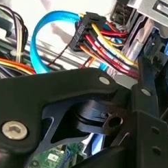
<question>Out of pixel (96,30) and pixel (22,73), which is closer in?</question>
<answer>Pixel (96,30)</answer>
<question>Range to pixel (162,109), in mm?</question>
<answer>About 134 mm</answer>
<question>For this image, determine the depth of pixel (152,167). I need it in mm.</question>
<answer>About 74 mm</answer>
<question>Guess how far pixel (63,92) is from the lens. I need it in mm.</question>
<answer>About 98 mm</answer>
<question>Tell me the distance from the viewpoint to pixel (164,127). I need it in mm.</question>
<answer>About 94 mm</answer>
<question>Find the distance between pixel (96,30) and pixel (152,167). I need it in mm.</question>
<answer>About 113 mm</answer>
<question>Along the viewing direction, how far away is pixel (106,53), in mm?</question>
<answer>About 167 mm</answer>
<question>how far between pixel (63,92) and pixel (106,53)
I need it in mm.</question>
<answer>About 76 mm</answer>
